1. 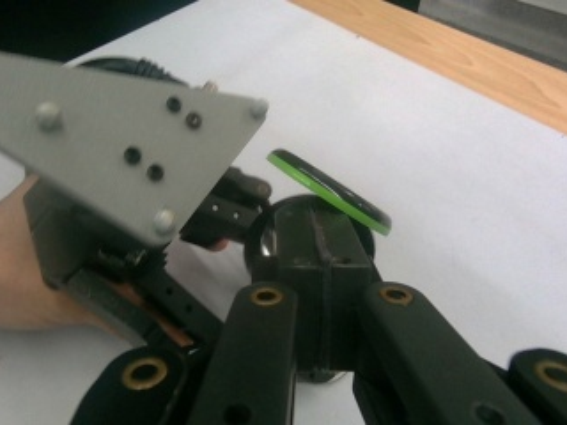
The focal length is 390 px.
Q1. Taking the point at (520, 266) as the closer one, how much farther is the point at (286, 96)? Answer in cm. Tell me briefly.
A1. Just about 11.1 centimeters.

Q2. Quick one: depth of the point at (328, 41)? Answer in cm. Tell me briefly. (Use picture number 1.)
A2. It's 37.3 centimeters away.

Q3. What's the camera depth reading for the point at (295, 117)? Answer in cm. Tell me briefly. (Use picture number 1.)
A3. Approximately 31.3 centimeters.

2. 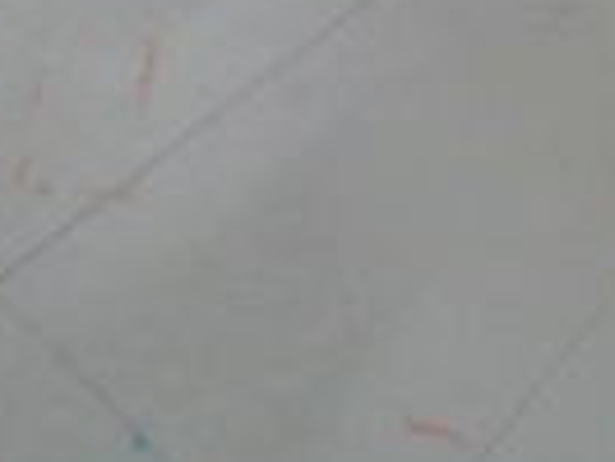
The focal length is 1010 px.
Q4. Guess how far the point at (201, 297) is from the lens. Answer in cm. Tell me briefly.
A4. Its depth is about 20.6 centimeters.

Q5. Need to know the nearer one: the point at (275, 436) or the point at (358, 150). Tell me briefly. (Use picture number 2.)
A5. That's the point at (275, 436).

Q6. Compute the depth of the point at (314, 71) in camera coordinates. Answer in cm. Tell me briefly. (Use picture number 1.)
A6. 34.7 centimeters.

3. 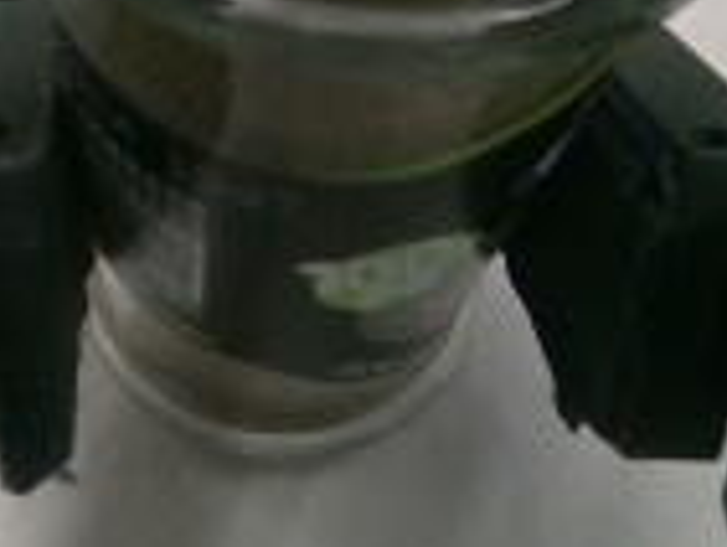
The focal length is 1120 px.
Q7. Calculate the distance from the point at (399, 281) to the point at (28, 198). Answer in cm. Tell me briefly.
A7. About 2.4 centimeters, straight-line.

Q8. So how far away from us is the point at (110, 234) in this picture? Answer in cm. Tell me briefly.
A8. Maybe 7.8 centimeters.

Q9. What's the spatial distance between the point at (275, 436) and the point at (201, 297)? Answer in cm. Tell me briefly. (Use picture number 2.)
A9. approx 3.2 centimeters

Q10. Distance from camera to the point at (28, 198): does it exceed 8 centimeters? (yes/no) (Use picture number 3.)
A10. No.

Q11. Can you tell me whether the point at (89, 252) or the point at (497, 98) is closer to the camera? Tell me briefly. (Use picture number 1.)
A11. Looks like the point at (89, 252).

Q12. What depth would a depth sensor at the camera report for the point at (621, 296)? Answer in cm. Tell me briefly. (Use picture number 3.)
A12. 7.3 centimeters, roughly.

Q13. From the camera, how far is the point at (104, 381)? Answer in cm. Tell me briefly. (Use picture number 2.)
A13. Close to 19.5 centimeters.

